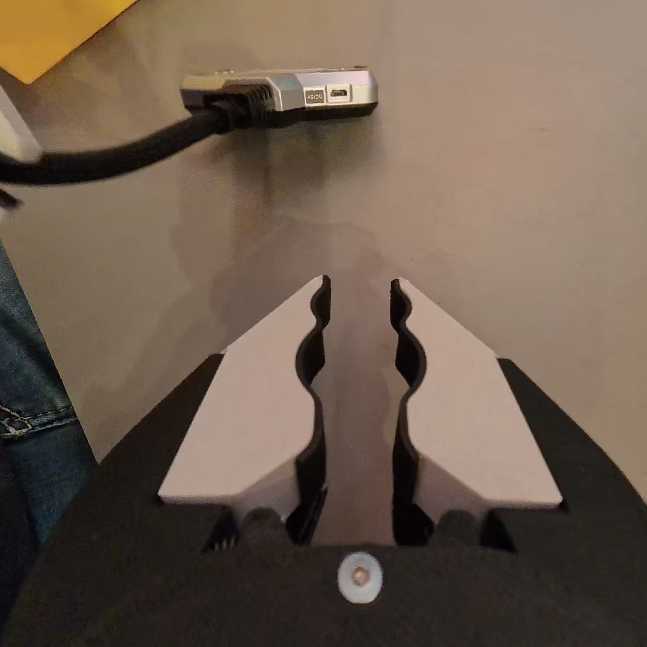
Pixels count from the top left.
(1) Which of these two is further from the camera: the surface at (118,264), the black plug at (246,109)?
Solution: the surface at (118,264)
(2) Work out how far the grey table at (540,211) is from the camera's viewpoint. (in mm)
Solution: 168 mm
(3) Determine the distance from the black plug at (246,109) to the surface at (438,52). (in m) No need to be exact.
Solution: 0.12 m
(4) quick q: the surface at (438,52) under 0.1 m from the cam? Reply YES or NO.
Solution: NO
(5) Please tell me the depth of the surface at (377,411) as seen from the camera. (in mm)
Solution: 169 mm
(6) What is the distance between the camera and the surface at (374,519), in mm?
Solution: 160 mm
